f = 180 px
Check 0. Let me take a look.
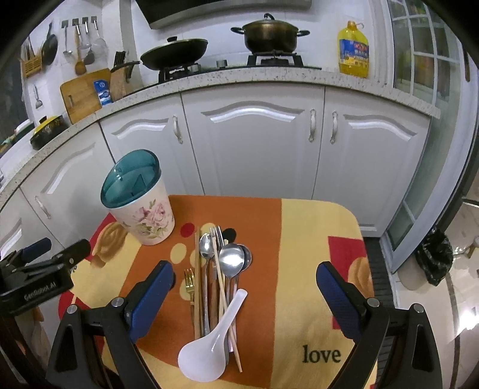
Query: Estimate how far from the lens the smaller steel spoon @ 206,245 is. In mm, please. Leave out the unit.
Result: 292
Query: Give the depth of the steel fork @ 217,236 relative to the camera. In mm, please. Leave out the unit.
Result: 302
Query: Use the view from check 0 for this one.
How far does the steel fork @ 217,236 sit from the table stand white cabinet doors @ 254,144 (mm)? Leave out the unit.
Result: 390
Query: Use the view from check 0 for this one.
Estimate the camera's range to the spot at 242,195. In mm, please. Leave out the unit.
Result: 749
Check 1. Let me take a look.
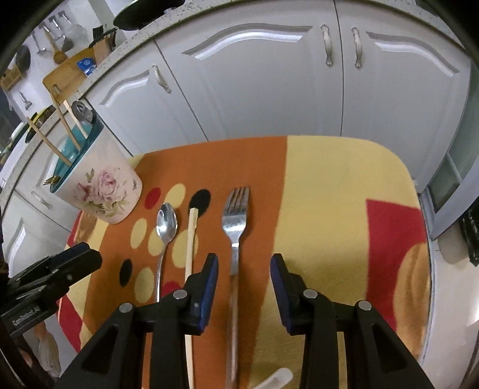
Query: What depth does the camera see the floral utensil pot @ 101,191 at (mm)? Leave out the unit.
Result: 181
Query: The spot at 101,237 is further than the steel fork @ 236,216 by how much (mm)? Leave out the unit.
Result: 68
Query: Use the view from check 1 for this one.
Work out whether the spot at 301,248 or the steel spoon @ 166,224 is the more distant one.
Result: steel spoon @ 166,224
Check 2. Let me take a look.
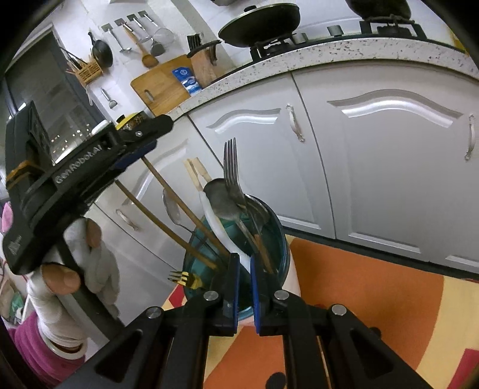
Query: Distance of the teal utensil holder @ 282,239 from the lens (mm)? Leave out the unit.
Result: 151
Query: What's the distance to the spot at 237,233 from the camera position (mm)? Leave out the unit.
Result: 209
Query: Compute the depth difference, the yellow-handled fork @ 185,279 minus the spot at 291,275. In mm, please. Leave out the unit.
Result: 25
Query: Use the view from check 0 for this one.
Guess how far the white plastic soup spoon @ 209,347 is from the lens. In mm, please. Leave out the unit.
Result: 169
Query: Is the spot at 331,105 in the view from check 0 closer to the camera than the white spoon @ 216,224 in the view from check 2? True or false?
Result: False.
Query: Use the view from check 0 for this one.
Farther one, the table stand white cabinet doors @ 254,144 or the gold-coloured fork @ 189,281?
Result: table stand white cabinet doors
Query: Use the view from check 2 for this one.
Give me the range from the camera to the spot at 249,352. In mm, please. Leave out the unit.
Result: 202
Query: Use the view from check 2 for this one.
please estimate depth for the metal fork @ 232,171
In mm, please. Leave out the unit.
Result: 158
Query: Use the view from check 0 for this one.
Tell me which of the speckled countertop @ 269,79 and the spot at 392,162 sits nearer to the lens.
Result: speckled countertop @ 269,79
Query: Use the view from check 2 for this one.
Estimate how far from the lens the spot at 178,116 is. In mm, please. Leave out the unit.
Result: 578
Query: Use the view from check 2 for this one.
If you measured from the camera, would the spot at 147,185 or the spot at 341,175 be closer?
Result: spot at 341,175
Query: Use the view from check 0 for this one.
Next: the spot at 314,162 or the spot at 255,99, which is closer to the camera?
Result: spot at 255,99
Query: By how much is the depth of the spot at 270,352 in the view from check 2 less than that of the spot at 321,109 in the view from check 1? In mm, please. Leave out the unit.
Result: 213
